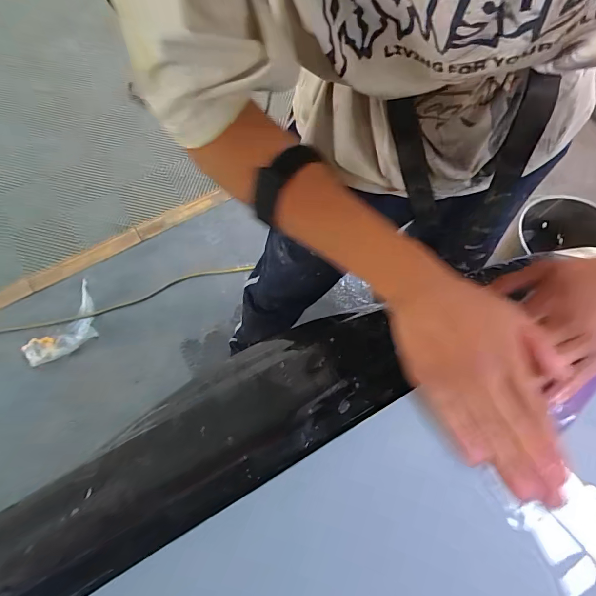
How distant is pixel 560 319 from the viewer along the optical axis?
12.45 inches

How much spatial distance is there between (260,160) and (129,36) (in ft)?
0.429

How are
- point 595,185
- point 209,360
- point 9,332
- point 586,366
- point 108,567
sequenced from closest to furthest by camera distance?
1. point 108,567
2. point 586,366
3. point 209,360
4. point 9,332
5. point 595,185

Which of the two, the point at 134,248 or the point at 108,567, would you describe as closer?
the point at 108,567

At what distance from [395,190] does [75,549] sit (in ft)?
1.666

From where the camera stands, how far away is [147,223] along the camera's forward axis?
4.536 feet

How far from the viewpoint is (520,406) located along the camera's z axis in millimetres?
276

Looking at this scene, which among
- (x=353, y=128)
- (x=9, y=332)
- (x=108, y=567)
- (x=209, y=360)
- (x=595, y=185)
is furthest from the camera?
(x=595, y=185)

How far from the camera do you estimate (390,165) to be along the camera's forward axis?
488 mm

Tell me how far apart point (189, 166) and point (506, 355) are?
153.8cm

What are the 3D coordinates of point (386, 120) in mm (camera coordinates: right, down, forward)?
(104, -207, 447)

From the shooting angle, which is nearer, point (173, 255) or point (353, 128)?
point (353, 128)

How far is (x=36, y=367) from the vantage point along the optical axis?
1.260m

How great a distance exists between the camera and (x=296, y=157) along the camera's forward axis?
33.2 cm

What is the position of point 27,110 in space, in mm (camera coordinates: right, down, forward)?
(-943, -652, 1332)

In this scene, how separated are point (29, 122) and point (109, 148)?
0.837ft

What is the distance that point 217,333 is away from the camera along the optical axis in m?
1.293

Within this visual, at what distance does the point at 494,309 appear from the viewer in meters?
0.302

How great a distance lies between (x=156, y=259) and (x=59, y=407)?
1.950 feet

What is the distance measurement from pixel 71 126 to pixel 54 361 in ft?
2.830

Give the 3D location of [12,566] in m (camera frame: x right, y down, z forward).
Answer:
(-0.206, 0.194, 0.276)

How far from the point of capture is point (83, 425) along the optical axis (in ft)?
4.202
